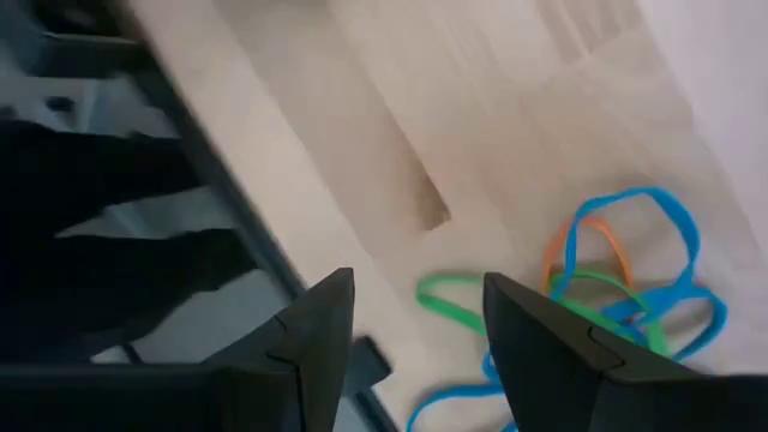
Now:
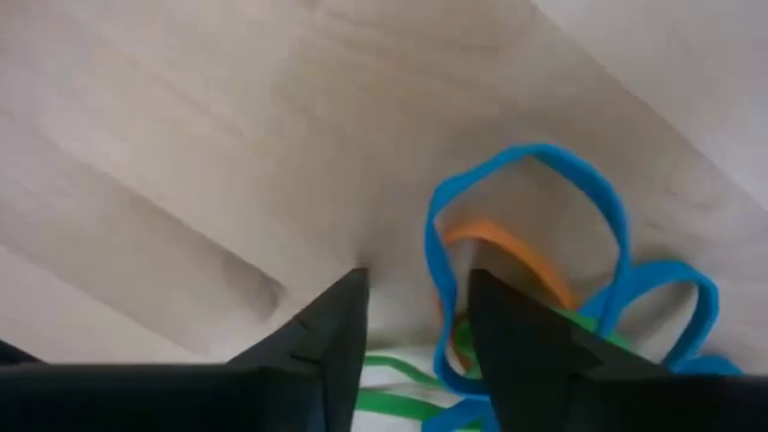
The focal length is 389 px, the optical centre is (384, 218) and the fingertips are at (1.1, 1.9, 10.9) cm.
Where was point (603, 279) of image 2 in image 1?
[663, 282]
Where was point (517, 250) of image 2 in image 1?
[617, 248]
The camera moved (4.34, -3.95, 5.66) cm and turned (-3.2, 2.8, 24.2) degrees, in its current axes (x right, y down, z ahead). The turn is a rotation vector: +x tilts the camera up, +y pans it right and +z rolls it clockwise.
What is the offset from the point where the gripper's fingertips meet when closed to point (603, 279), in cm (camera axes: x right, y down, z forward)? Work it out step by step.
Same point in image 1: (663, 282)
Lens distortion: small
Corrected for the turn = (663, 282) rotated by (3.2, -2.8, -24.2) degrees = (633, 147)
Shift in y = 147 − 279 = -132 px
Pixels from centre = 147 − 218 = -71 px
Depth = (focal length × move down − pixels from centre × move ahead) / shift = (389 × (-3.95) − (-71) × 5.66) / (-132) = (-1536.55 − (-401.86)) / (-132) = -1134.69 / (-132) = 8.6 cm
Right of the camera = (x − centre x) × depth / focal length = (603 − 384) × 8.6 / 389 = 4.8 cm
Down from the camera = (y − centre y) × depth / focal length = (279 − 218) × 8.6 / 389 = 1.3 cm
From the fingertips = (right, down, depth) − fingertips = (4.8, 1.3, 8.6) − (1.1, 1.9, 10.9) = (3.7, -0.6, -2.3) cm
Is that point where the fingertips would close? maybe
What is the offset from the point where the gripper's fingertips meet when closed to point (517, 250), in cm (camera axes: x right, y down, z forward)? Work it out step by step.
Same point in image 1: (617, 248)
Lens distortion: small
Corrected for the turn = (617, 248) rotated by (3.2, -2.8, -24.2) degrees = (581, 134)
Shift in y = 134 − 250 = -116 px
Pixels from centre = 134 − 218 = -84 px
Depth = (focal length × move down − pixels from centre × move ahead) / shift = (389 × (-3.95) − (-84) × 5.66) / (-116) = (-1536.55 − (-475.44)) / (-116) = -1061.11 / (-116) = 9.1 cm
Right of the camera = (x − centre x) × depth / focal length = (517 − 384) × 9.1 / 389 = 3.1 cm
Down from the camera = (y − centre y) × depth / focal length = (250 − 218) × 9.1 / 389 = 0.7 cm
From the fingertips = (right, down, depth) − fingertips = (3.1, 0.7, 9.1) − (1.1, 1.9, 10.9) = (2.0, -1.2, -1.8) cm
Is that point where the fingertips would close? maybe
